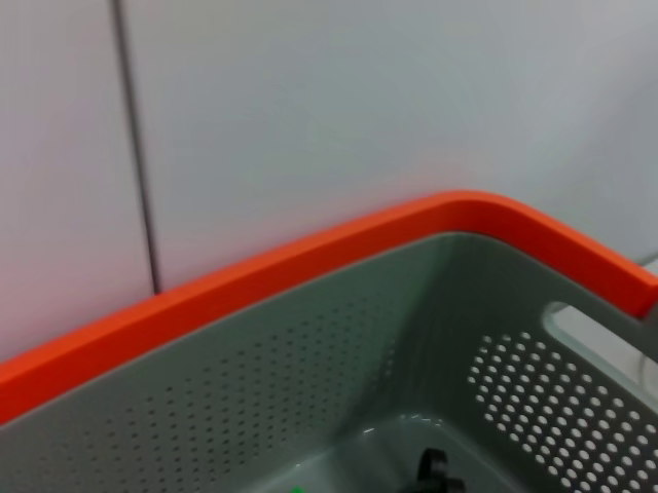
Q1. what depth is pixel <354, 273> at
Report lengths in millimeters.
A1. 340 mm.

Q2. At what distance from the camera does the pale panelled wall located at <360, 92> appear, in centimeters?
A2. 29.2 cm.

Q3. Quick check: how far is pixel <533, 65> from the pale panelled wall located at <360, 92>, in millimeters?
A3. 119 mm.

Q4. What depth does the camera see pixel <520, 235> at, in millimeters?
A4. 353 mm.

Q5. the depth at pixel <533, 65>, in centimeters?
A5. 35.1 cm.

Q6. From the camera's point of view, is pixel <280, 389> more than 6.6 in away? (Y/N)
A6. Y.

